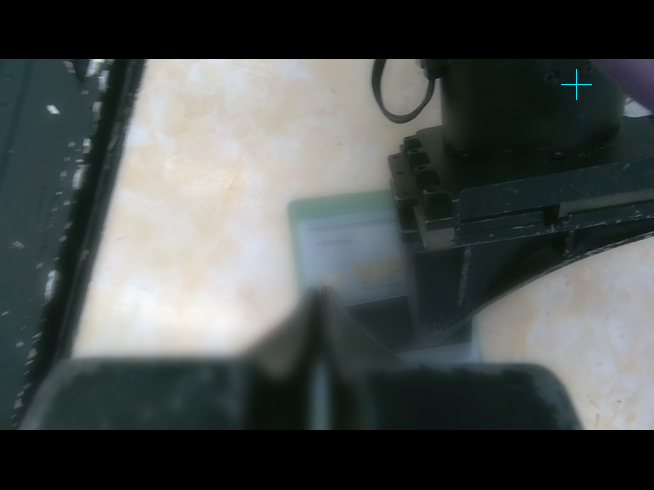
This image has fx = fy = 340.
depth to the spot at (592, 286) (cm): 20.8
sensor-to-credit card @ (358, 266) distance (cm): 19.4
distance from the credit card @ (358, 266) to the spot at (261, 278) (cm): 5.7
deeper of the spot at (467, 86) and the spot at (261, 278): spot at (261, 278)
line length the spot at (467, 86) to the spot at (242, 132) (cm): 13.2
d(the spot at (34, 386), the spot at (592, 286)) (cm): 33.9
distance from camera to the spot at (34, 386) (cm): 19.5
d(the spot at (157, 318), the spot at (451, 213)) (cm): 17.4
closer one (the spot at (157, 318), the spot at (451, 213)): spot at (451, 213)
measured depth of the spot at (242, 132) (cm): 19.8
